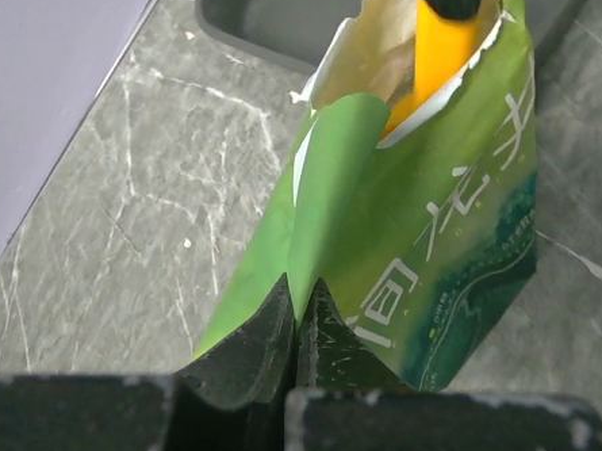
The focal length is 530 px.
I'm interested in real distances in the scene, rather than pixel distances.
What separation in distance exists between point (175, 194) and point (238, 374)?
19.51 inches

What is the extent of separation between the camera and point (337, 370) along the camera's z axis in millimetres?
82

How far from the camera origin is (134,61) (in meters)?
0.665

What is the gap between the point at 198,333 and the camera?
49.1cm

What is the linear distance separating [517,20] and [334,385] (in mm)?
151

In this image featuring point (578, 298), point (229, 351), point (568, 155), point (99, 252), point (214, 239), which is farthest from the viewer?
point (99, 252)

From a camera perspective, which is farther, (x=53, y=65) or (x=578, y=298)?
(x=53, y=65)

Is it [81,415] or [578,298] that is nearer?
[81,415]

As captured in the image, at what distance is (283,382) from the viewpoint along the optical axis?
0.079 metres

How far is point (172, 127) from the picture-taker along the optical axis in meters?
0.589

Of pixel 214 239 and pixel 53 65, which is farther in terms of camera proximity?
pixel 53 65

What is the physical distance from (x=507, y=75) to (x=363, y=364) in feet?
0.436

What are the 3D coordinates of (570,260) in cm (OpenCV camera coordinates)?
(17.5, 2.3, 33.3)

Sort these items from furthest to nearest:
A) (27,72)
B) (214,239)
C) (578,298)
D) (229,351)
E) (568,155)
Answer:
(27,72) > (214,239) > (568,155) > (578,298) > (229,351)

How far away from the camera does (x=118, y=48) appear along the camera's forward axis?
2.283ft

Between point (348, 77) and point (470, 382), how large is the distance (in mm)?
244

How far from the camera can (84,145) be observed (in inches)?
26.62

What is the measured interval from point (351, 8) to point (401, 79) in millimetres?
330

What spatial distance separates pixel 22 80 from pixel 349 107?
0.644 m

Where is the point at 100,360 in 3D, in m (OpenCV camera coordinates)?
(-0.205, 0.139, 0.554)

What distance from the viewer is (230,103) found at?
54.9cm

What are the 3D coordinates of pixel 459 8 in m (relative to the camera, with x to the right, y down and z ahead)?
(0.051, -0.070, 0.167)

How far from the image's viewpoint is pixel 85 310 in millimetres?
589
